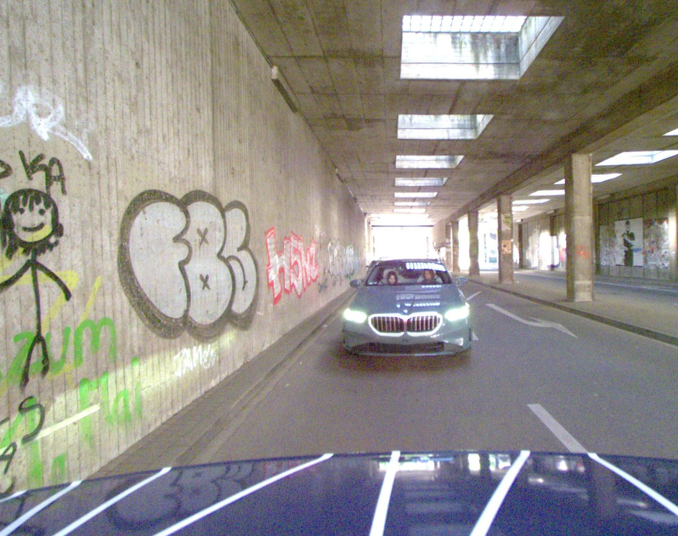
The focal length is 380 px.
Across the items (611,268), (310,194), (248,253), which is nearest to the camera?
(248,253)

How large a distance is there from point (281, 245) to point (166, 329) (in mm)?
3894

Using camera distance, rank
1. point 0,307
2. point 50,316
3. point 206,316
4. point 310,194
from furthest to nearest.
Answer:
point 310,194, point 206,316, point 50,316, point 0,307

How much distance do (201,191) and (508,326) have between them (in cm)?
682

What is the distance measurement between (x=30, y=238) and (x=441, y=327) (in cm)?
399

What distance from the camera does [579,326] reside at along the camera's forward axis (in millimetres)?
7619

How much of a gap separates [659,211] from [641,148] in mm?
9084

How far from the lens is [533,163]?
12.4 m

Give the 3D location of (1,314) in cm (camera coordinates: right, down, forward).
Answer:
(-180, 25, 240)

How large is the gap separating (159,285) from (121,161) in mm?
1119

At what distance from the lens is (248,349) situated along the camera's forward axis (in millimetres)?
5811

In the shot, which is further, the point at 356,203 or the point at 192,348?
the point at 356,203

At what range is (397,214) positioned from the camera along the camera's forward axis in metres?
30.6

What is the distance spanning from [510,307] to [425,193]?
9.99 m

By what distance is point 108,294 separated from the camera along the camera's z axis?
3.19 meters

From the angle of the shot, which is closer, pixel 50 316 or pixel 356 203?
pixel 50 316

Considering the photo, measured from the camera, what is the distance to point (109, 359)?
318cm

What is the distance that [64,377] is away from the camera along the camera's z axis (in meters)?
2.79

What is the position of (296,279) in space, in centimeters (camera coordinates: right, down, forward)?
(-85, 26, 857)

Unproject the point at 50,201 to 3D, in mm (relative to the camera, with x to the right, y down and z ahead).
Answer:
(-1759, -419, 2688)

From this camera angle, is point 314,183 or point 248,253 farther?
point 314,183

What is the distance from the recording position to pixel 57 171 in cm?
276

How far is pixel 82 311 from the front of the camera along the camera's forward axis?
2.93 meters
